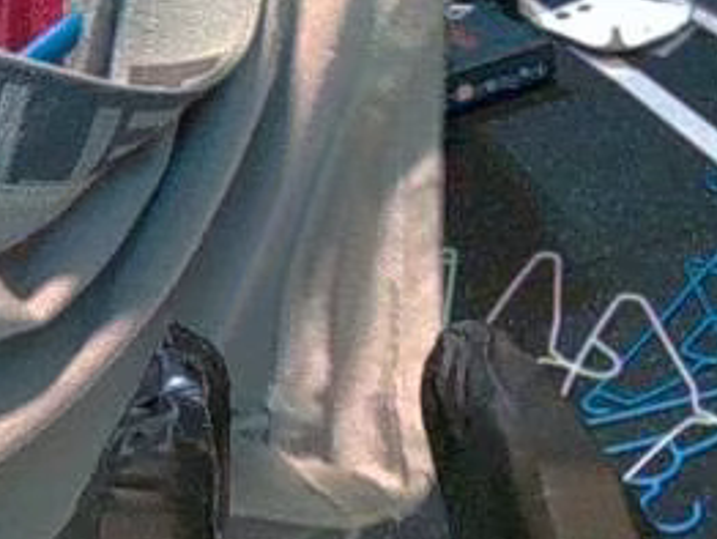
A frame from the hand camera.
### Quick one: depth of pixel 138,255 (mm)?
164 mm

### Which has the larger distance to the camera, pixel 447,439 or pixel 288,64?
Pixel 288,64

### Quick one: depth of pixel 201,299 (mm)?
165 mm

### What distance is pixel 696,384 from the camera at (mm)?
1160 mm

